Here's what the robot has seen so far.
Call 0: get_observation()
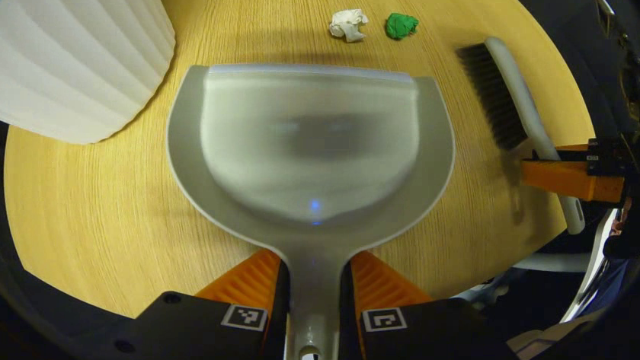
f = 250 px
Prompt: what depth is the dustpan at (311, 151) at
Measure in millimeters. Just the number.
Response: 166

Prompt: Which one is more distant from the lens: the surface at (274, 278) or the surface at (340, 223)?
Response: surface at (340, 223)

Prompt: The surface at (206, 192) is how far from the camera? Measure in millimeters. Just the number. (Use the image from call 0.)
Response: 136

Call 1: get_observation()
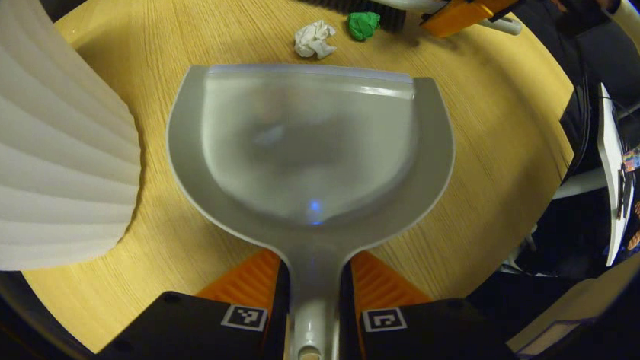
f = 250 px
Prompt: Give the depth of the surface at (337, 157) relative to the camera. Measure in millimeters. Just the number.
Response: 164

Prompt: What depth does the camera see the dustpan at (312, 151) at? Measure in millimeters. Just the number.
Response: 163

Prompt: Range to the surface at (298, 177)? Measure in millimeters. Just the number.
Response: 161

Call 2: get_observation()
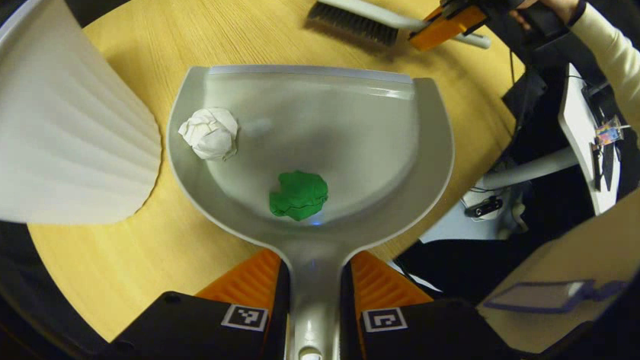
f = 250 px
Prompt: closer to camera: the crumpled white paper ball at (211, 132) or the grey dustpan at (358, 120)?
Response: crumpled white paper ball

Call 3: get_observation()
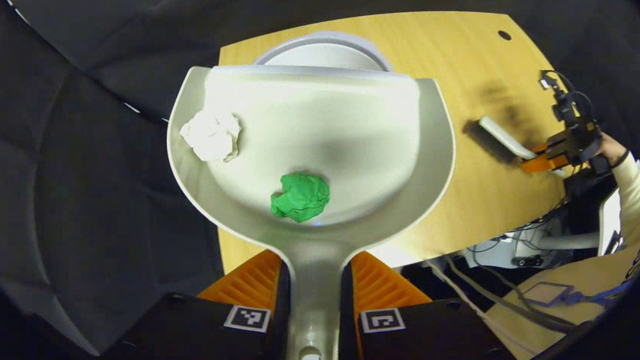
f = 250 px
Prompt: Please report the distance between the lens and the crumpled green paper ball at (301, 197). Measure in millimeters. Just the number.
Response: 145

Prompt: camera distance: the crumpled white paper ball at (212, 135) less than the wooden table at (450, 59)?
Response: yes

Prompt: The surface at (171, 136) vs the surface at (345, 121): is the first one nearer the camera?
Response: yes

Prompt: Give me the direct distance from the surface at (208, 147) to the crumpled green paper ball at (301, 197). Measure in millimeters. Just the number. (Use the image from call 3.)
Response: 68

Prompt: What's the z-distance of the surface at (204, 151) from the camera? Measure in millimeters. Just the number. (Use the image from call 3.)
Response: 141

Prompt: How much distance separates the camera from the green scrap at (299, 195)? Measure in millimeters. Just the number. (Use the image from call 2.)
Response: 152

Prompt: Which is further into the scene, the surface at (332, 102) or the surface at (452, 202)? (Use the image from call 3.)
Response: surface at (452, 202)

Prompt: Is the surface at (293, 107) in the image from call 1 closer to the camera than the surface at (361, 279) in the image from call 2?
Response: no

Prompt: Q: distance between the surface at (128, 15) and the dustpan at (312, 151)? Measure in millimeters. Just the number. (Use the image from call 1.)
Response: 322

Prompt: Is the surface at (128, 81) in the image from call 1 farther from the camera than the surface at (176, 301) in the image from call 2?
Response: yes

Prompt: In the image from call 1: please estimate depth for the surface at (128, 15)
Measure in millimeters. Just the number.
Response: 168

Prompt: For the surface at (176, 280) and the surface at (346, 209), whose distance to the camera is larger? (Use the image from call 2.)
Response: surface at (176, 280)

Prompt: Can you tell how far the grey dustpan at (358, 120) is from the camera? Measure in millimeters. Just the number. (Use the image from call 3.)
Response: 164

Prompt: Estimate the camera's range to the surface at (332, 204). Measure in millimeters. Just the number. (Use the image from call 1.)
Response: 160

